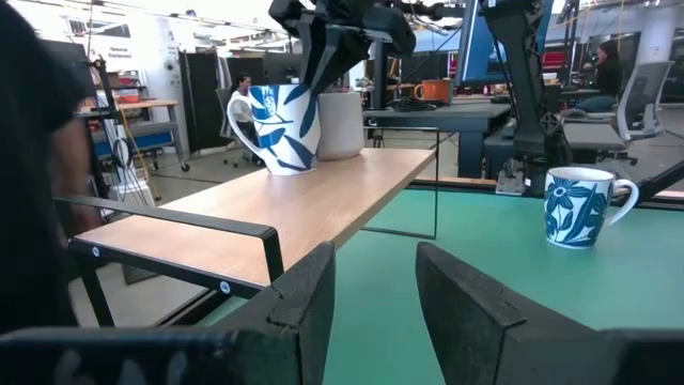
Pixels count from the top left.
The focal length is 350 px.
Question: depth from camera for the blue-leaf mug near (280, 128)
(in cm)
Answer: 39.8

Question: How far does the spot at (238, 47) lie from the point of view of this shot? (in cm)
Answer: 432.7

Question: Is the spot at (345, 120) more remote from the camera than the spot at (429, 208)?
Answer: No.

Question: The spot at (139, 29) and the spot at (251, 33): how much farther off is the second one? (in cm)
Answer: 64.4

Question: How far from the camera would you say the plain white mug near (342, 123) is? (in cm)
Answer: 47.7

